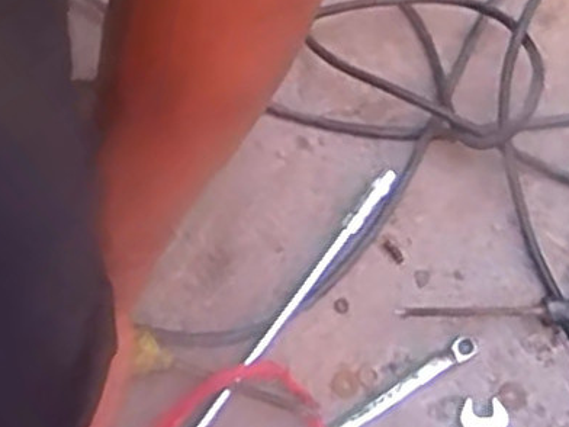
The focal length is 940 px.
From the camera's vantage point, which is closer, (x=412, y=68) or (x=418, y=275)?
(x=418, y=275)

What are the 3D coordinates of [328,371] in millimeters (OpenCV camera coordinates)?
(25, 90, 543)

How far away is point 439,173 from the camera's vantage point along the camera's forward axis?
0.592 metres

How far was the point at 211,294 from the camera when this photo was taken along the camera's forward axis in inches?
22.22

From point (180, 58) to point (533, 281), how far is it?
0.285m

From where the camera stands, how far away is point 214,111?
0.417m

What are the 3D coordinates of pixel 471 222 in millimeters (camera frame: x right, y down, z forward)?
(115, 6, 582)

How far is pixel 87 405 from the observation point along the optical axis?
320 mm

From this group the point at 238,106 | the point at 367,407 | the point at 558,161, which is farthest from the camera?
the point at 558,161

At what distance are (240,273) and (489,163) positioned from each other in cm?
17.1

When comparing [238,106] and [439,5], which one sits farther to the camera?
[439,5]

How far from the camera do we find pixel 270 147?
60.6cm

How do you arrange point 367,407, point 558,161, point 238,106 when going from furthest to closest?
point 558,161, point 367,407, point 238,106

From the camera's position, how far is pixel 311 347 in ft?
1.800

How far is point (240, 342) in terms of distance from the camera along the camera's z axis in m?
0.545

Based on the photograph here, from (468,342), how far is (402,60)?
20.1 cm

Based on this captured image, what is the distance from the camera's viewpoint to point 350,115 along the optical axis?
0.618 metres

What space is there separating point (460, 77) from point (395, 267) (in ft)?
0.485

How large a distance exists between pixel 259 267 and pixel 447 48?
0.207 meters

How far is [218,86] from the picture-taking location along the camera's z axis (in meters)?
0.400

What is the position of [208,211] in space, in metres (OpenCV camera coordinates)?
(-0.048, -0.001, 0.588)

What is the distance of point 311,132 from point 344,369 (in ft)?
0.515
